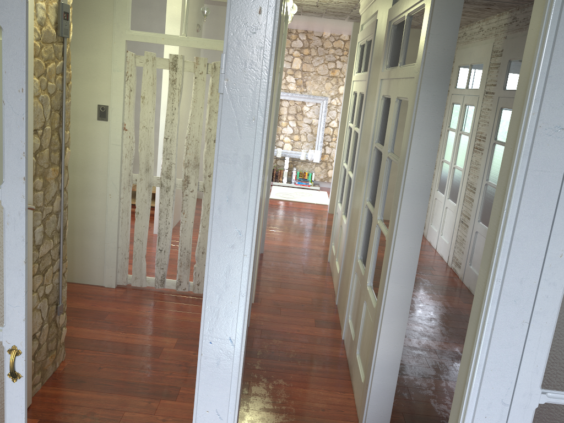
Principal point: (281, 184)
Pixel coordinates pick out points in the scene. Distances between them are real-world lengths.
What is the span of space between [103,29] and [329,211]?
15.8ft

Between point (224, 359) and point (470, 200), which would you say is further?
point (470, 200)

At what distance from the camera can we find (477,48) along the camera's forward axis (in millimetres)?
5892

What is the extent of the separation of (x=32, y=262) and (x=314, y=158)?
23.3 feet

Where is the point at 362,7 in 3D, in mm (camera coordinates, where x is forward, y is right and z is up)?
(5021, 825, 1815)

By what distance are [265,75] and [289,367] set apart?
9.02 feet

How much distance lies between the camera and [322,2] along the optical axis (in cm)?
596

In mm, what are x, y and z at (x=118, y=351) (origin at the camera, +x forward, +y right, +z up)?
(3456, -1161, -1187)

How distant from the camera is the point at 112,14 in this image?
13.0 ft

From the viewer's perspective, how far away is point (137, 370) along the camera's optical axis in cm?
327

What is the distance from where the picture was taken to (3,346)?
4.79ft

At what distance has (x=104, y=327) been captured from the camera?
3.74m

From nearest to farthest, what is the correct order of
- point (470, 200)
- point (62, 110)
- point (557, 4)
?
point (557, 4), point (62, 110), point (470, 200)

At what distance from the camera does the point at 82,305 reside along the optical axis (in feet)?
13.3

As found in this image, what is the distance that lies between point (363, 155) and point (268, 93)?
2794mm

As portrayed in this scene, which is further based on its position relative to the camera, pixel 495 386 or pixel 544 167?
pixel 495 386

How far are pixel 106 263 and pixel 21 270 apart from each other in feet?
10.3

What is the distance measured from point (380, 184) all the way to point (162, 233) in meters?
2.14

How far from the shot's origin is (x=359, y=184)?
4054mm

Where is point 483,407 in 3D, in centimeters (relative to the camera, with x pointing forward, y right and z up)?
(143, 59, -65)

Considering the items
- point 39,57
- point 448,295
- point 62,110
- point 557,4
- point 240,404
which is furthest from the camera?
point 448,295

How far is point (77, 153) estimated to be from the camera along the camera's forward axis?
13.8ft

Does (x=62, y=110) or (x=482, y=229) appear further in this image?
(x=482, y=229)
